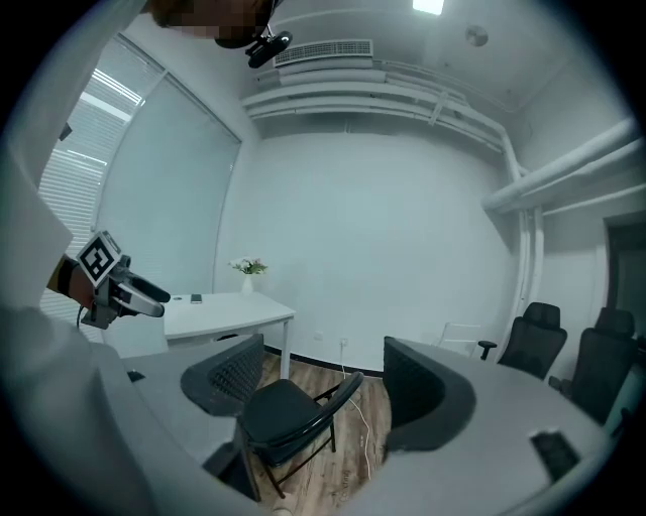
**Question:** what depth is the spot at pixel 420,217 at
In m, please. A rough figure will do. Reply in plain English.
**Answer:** It's about 1.3 m away.

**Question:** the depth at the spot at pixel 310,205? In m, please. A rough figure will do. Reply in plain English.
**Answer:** About 1.5 m from the camera.

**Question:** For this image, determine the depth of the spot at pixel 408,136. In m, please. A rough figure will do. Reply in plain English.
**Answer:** Around 1.3 m.

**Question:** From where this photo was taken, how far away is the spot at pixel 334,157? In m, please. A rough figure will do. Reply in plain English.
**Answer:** 1.5 m or so.

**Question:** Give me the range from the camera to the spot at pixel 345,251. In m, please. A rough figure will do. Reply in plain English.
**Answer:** Estimated at 1.5 m.

